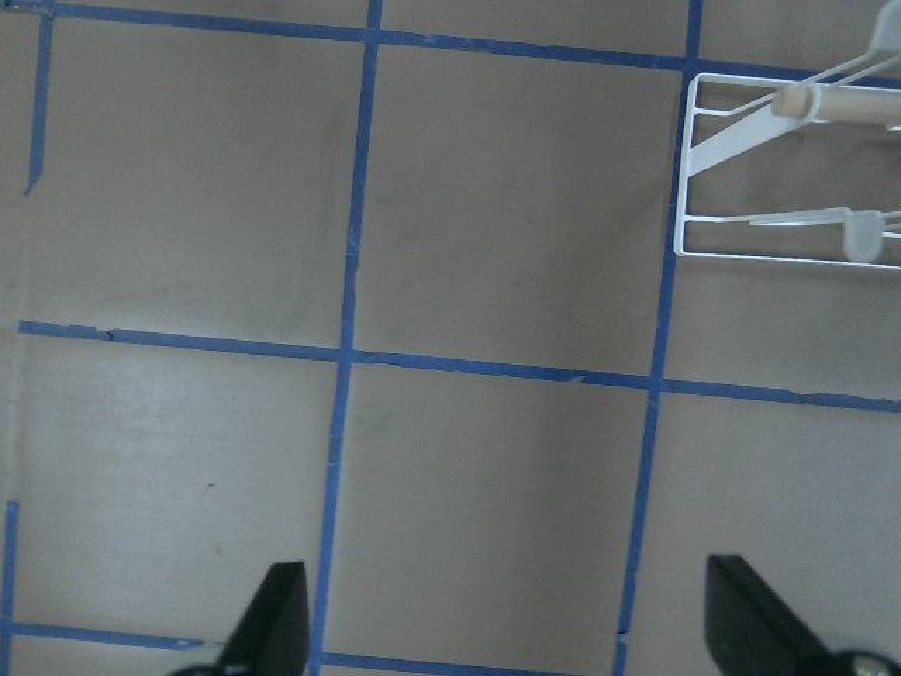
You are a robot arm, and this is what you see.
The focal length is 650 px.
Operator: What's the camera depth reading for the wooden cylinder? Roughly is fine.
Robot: 31 centimetres.
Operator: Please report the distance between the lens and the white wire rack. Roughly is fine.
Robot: 31 centimetres.
